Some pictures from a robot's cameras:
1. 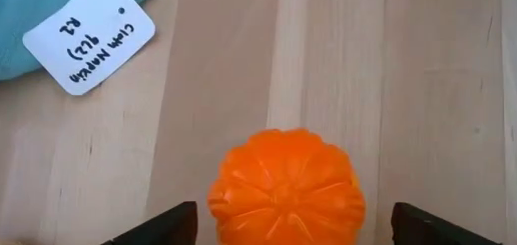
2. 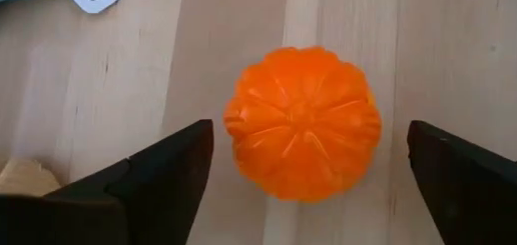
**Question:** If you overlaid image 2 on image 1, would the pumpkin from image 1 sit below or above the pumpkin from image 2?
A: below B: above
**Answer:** A

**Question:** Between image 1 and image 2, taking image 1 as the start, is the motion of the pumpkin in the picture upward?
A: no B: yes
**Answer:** B

